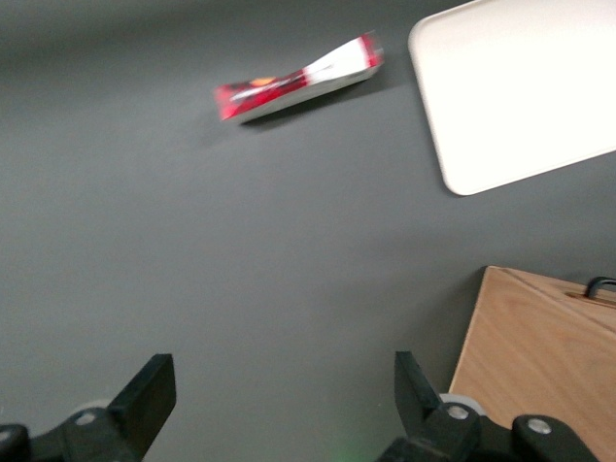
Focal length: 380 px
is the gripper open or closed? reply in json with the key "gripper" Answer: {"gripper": "open"}
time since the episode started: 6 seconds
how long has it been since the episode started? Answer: it's been 6 seconds since the episode started.
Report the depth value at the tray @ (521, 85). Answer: 0.553 m
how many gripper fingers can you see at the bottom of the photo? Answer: two
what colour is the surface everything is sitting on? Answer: grey
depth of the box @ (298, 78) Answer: 0.459 m
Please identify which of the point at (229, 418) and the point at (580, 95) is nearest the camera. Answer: the point at (580, 95)
